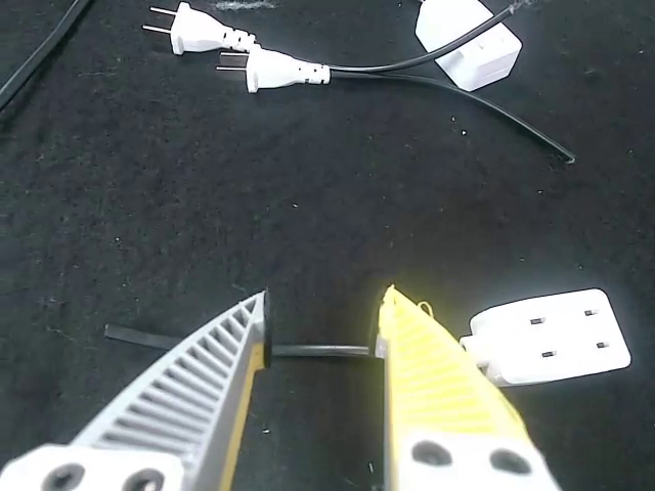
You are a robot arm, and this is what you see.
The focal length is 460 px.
lens-to-point (x=387, y=95) distance ... 231 mm
deeper object, point (x=514, y=171) vs point (x=567, y=413) ... Point (x=514, y=171)
deeper object, point (x=326, y=421) vs point (x=249, y=157) ... Point (x=249, y=157)
lens-to-point (x=603, y=163) distance ... 223 mm
